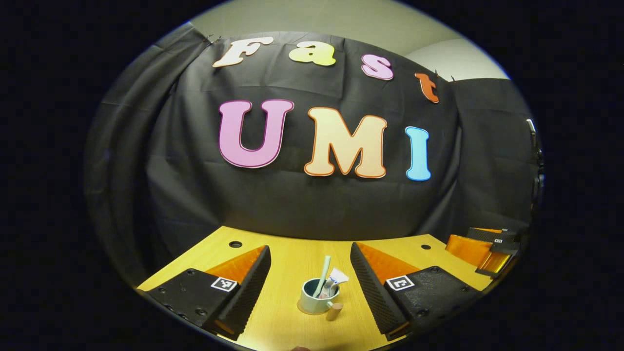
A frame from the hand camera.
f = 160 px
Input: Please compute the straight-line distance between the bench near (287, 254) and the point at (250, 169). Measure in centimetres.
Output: 38.4 cm
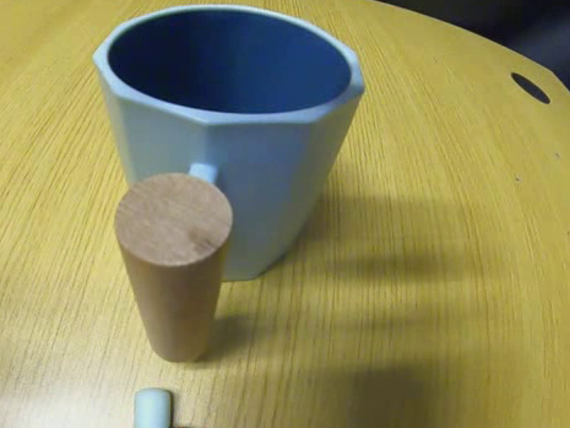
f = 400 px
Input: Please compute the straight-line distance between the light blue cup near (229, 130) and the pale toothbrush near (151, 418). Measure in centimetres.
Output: 11.6 cm
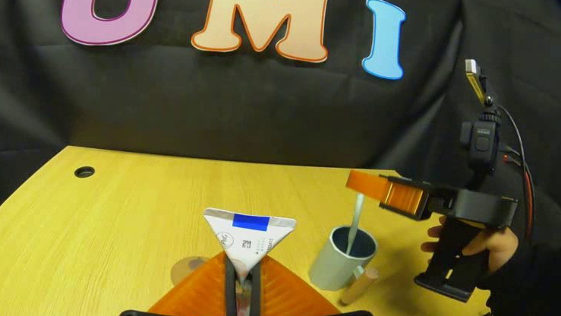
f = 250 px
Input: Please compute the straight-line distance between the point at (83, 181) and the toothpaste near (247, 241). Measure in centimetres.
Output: 51.2 cm
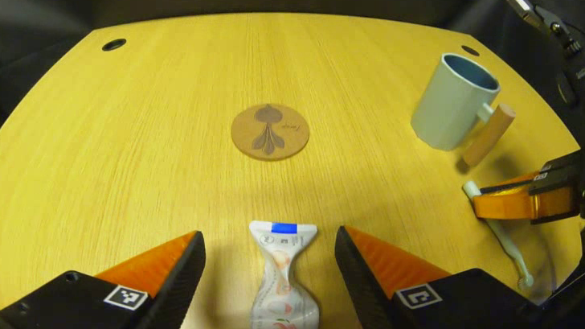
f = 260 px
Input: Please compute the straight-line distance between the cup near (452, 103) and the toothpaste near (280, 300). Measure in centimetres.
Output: 23.8 cm
